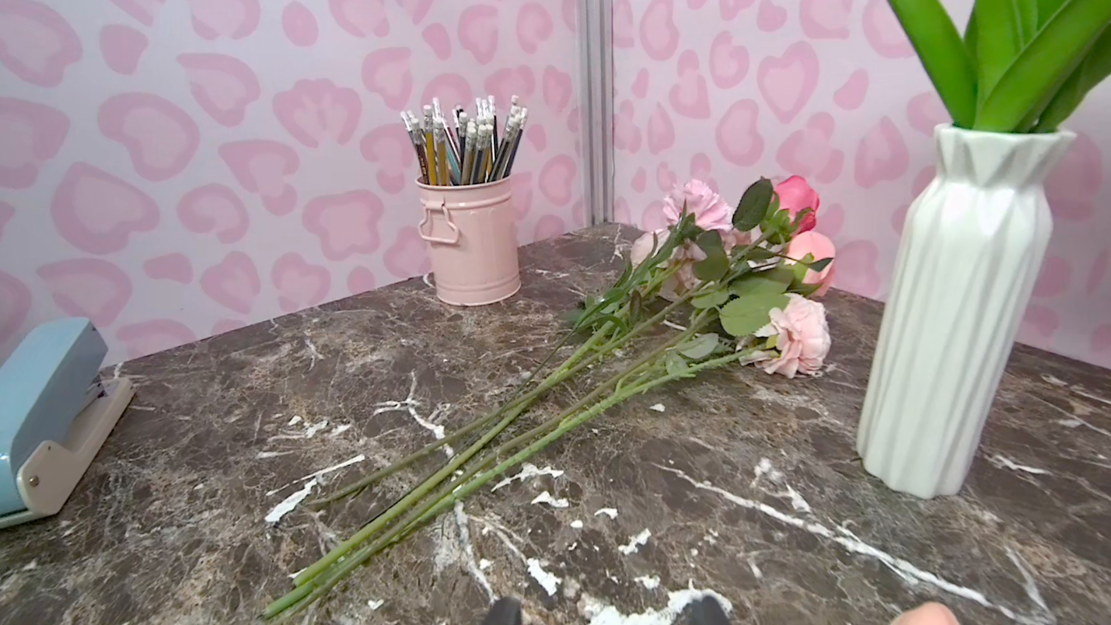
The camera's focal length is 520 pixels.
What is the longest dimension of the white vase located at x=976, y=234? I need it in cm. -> Approximately 17.9 cm.
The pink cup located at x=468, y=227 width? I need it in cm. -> 8.6 cm, roughly.
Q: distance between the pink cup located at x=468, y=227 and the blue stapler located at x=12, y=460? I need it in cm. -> About 33.2 cm.
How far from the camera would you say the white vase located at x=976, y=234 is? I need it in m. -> Looks like 0.234 m.
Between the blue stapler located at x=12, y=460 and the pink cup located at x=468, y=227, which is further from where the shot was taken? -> That would be the pink cup.
